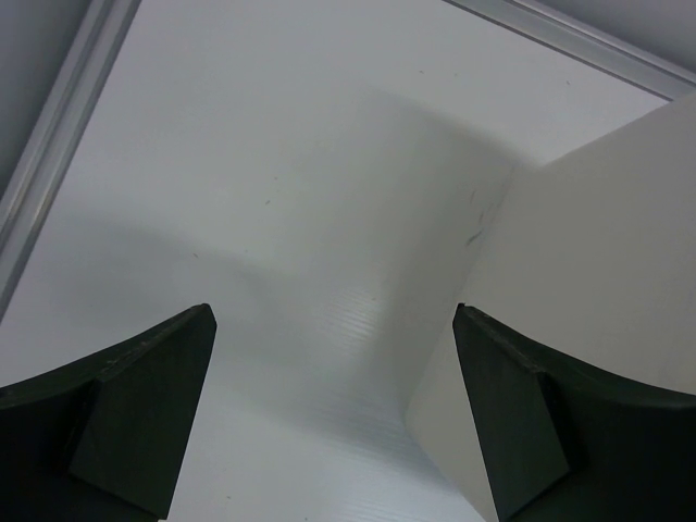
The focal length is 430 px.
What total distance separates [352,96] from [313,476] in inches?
13.12

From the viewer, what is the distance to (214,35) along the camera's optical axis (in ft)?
1.225

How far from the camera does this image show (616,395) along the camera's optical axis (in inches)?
2.63

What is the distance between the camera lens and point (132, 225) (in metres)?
0.349

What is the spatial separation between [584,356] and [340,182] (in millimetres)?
240

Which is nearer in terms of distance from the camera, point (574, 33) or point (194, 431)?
point (194, 431)

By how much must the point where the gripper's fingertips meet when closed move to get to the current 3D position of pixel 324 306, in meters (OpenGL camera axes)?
(-0.017, -0.020, -0.218)

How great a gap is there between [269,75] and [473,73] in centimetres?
19.4

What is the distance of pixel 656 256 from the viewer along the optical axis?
7.88 inches

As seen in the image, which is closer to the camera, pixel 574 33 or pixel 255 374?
pixel 255 374

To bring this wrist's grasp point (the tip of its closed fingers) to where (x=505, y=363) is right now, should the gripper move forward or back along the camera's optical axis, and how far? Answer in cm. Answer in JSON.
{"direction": "back", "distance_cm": 4.9}

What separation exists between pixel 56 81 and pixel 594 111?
495 mm

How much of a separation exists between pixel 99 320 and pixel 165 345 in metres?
0.275

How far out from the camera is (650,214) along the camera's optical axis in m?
0.216

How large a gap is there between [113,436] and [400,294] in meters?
0.305

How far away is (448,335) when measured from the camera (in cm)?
37.0

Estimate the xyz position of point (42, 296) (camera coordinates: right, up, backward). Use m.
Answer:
(-0.245, -0.028, -0.335)

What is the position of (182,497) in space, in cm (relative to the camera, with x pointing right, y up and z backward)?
(-13.5, -18.8, -33.6)

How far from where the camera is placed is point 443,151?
0.397 metres

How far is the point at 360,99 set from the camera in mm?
389

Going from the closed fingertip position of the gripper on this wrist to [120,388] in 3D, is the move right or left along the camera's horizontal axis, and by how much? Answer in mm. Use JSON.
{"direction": "left", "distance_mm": 43}

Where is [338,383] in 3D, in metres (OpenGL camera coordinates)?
(-0.011, -0.104, -0.363)

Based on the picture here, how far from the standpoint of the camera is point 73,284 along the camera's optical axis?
1.111 feet

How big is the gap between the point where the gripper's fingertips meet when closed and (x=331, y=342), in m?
0.222
